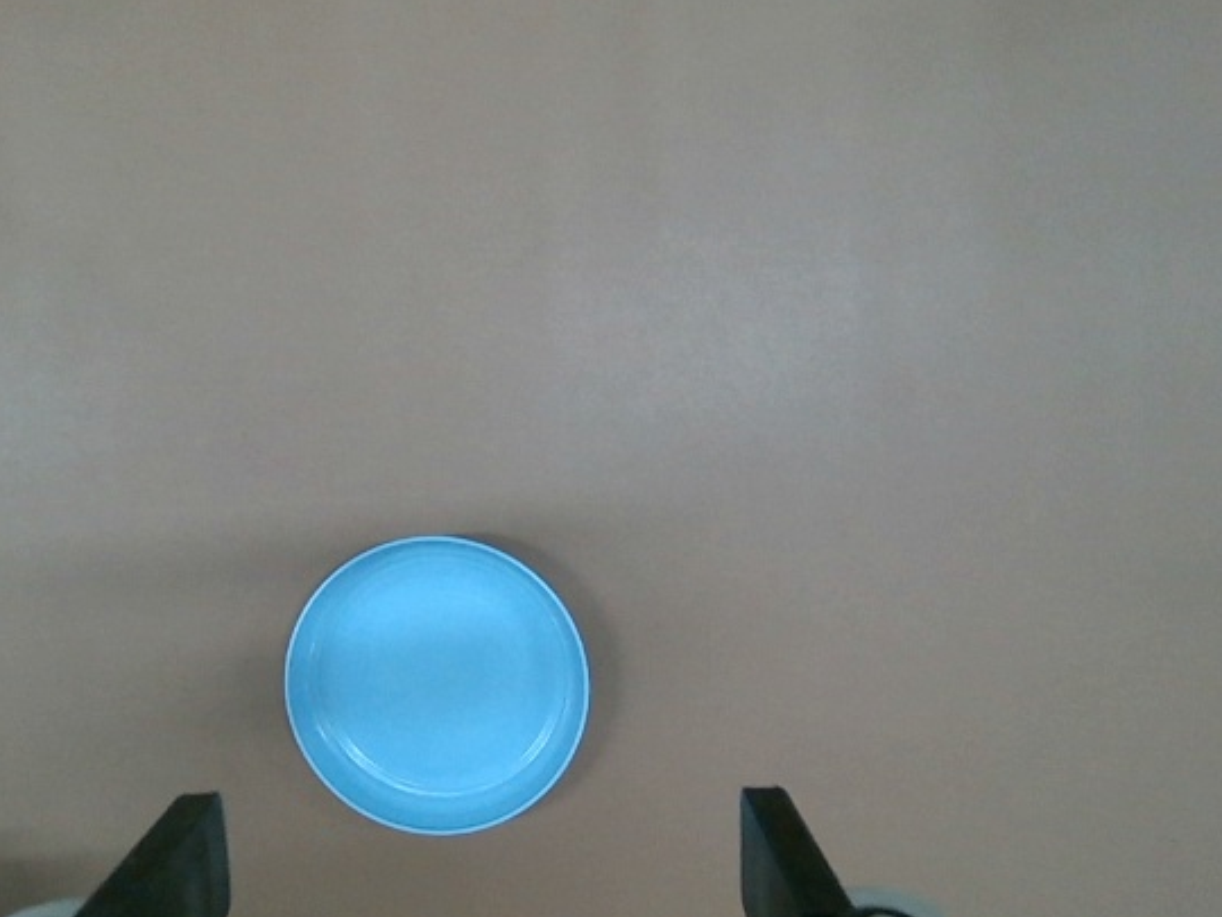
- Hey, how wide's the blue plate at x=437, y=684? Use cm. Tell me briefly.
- About 20 centimetres across.
